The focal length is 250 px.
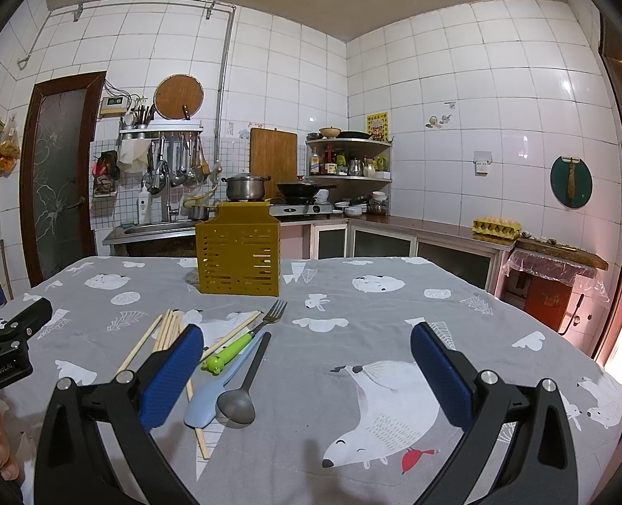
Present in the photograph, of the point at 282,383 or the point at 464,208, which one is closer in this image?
the point at 282,383

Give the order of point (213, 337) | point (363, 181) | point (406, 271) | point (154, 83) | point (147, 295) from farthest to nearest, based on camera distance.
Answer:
1. point (363, 181)
2. point (154, 83)
3. point (406, 271)
4. point (147, 295)
5. point (213, 337)

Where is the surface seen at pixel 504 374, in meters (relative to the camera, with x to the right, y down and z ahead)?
(0.230, 0.144, 0.205)

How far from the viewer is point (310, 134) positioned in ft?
6.827

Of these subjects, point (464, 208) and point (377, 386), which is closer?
point (377, 386)

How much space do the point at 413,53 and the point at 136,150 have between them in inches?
91.60

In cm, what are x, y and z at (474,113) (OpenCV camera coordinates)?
(120.8, -101.4, 135.1)

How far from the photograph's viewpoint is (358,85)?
214.5 centimetres

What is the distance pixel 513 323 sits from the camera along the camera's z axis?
1.011 feet

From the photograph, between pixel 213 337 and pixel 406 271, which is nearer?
pixel 213 337

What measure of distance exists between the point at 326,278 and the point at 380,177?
1732 millimetres

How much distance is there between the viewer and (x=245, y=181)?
1454mm

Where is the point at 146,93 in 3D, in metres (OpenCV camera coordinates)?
(-1.138, -1.105, 1.206)

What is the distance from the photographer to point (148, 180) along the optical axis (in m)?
1.360

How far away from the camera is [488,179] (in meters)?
1.393

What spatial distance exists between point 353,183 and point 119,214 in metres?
1.959

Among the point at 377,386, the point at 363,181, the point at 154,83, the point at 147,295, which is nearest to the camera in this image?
the point at 377,386

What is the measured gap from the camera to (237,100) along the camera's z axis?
1.637 meters

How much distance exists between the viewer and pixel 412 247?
1.383 metres

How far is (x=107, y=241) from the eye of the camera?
872 mm

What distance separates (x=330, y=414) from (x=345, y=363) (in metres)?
0.078

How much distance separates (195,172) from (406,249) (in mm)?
1462

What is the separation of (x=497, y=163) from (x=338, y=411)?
6.088 feet
